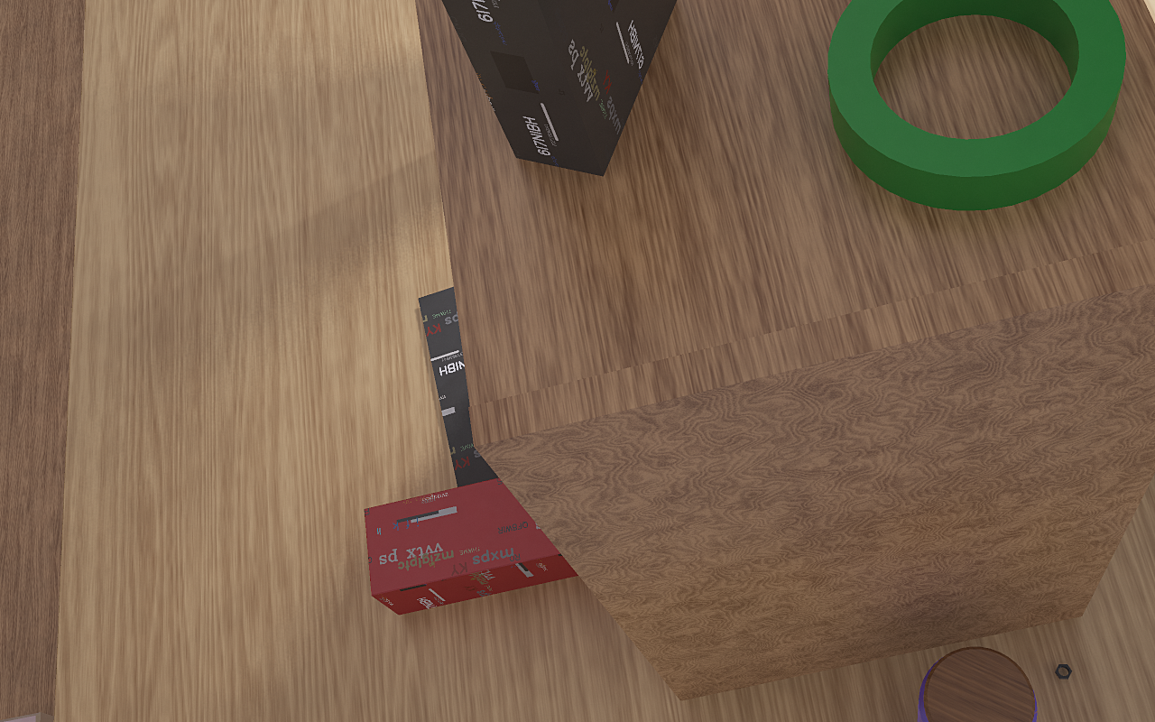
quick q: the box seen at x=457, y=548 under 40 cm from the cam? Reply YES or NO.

NO

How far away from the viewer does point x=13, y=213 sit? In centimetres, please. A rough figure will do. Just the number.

233

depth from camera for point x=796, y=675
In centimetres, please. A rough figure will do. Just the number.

95

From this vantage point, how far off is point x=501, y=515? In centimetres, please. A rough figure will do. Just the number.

99

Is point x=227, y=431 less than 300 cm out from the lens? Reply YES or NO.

YES

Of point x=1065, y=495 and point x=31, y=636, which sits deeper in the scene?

point x=31, y=636

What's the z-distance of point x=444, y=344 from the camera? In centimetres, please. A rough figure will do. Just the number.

113

